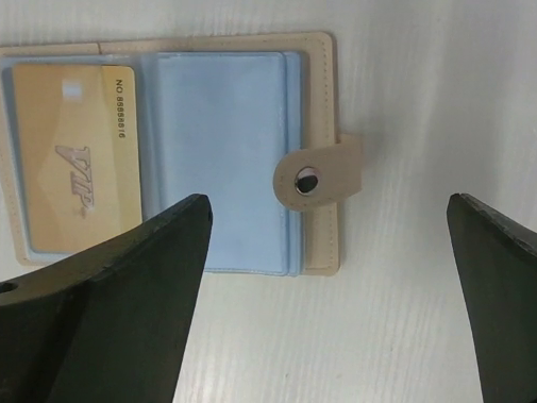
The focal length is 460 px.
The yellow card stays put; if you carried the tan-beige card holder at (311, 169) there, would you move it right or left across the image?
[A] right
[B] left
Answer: [B]
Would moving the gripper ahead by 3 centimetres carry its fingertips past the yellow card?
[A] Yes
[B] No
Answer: [B]
